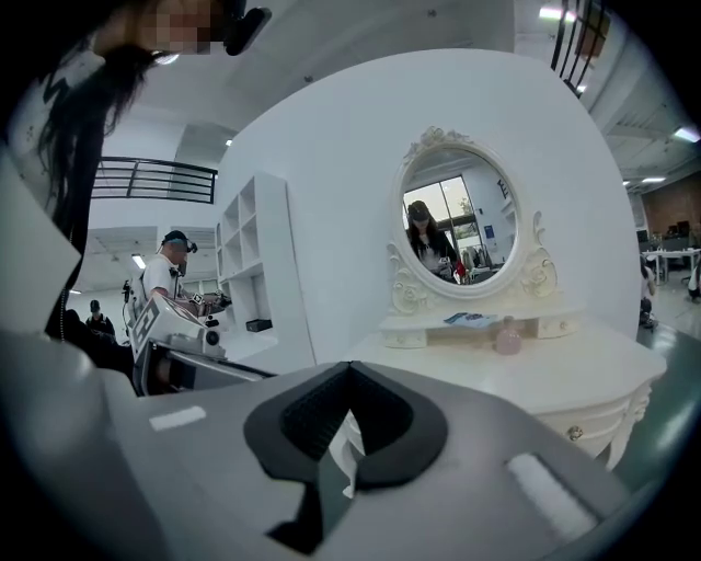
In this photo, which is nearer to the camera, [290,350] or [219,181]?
[290,350]

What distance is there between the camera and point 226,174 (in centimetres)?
195.7

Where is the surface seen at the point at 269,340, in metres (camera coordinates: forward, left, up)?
(0.969, 0.525, -0.396)

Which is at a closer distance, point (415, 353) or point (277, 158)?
point (415, 353)

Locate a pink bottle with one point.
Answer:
(508, 338)

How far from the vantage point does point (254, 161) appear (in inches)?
54.58

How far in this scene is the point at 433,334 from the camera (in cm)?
54.9

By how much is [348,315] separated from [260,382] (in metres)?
0.846

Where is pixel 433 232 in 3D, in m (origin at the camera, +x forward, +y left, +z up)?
(0.635, -0.343, 0.194)

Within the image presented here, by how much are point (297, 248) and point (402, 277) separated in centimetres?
74.4

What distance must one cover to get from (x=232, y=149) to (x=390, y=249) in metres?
3.002

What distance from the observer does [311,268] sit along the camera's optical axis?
102.9 cm

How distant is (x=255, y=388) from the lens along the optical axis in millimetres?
63

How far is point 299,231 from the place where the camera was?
106.2cm

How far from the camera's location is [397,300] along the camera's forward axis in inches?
26.88

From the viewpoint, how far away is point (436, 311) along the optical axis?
0.607 meters

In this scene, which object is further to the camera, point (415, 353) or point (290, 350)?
point (290, 350)

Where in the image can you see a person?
(169,274)

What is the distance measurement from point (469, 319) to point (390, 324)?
28.4 cm
